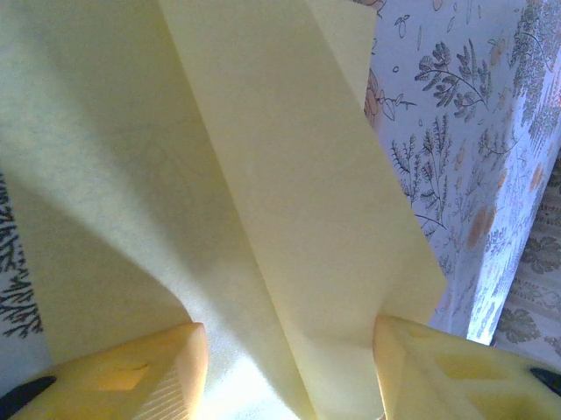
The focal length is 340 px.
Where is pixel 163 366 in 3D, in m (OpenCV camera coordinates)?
(-0.024, 0.031, 0.068)

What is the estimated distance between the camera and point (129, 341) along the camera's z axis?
3.08 inches

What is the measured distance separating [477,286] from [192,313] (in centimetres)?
36.0

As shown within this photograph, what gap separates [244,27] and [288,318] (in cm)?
8.6

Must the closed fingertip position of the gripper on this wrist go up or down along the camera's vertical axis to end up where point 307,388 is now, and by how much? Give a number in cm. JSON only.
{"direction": "down", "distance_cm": 3.6}

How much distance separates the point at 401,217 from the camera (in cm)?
9.9

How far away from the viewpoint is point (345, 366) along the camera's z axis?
0.119 metres

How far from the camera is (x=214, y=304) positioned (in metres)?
0.095

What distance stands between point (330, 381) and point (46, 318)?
9.6 centimetres

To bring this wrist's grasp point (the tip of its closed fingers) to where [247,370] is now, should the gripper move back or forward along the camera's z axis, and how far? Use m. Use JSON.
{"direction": "forward", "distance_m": 0.021}

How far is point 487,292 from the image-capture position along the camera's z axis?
41.9 centimetres

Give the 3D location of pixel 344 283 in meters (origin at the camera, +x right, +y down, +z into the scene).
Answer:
(0.019, 0.022, 0.103)

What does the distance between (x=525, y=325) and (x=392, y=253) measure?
0.686 meters

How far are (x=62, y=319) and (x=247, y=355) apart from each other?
6.1cm

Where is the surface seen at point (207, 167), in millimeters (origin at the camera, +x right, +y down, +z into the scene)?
(-18, -10, 81)

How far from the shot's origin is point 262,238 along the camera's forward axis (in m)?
0.097

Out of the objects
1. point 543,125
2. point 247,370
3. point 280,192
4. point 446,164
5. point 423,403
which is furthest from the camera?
point 543,125

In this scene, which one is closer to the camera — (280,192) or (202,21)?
(202,21)

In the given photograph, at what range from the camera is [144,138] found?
68 millimetres

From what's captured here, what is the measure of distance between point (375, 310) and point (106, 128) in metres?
0.089

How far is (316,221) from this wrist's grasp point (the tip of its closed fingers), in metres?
0.032

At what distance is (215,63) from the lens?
0.073 metres

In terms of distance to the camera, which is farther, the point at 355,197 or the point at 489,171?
the point at 489,171

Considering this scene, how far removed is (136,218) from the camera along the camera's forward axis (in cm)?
7.2

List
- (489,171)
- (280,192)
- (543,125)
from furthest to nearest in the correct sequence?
1. (543,125)
2. (489,171)
3. (280,192)

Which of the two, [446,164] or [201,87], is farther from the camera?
[446,164]

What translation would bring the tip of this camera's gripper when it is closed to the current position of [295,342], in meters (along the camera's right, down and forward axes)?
(0.003, 0.012, 0.025)
